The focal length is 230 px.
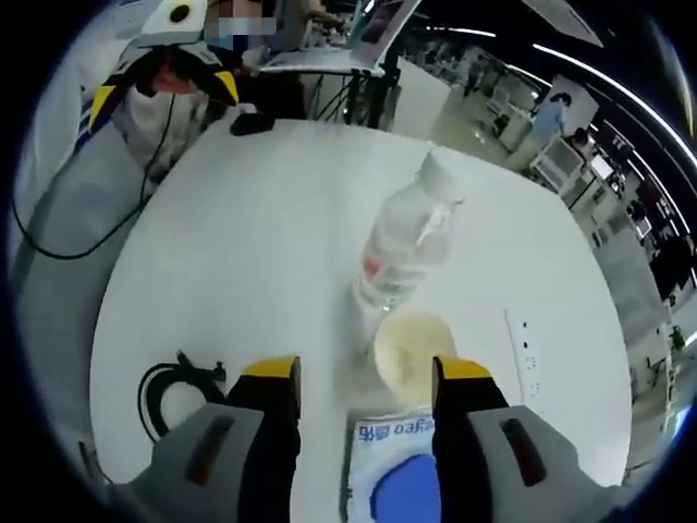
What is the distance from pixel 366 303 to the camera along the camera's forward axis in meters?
0.236

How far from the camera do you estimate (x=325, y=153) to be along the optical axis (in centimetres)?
40.1

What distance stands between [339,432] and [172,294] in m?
0.230

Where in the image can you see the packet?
(398, 479)

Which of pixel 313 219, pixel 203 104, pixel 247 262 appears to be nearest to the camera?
pixel 247 262

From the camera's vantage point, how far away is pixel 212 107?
563mm

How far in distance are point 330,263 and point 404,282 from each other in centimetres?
12.0

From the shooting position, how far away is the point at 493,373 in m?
0.222

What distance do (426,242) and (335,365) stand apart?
14.5 centimetres

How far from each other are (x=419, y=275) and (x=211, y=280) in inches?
8.61

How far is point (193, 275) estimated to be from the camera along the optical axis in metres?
0.216

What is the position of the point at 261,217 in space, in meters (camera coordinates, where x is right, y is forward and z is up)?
(-0.133, 0.284, 0.048)

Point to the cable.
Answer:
[174,392]

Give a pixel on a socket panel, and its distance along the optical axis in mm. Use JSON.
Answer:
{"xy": [521, 354], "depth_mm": 243}

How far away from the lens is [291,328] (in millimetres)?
214

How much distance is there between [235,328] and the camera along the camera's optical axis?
19.8 centimetres

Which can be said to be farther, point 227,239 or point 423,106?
point 423,106

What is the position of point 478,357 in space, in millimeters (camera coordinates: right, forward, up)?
(141, 232, -126)

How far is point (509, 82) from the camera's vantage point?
283.5 centimetres

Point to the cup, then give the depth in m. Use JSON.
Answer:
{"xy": [412, 350], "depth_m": 0.149}

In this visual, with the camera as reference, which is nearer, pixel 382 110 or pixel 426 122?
pixel 382 110
